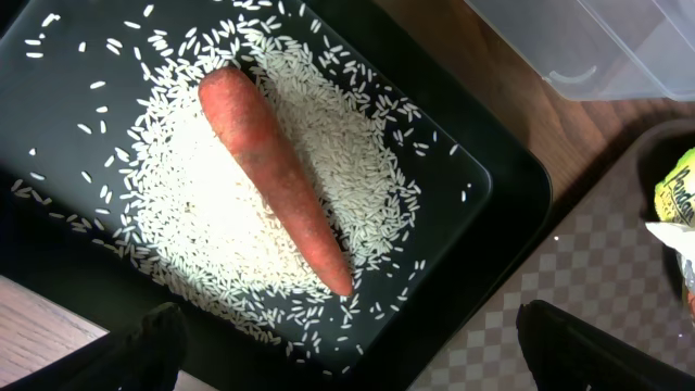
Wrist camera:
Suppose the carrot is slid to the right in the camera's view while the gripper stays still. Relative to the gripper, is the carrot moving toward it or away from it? toward it
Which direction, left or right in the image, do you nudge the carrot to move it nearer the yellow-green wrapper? right
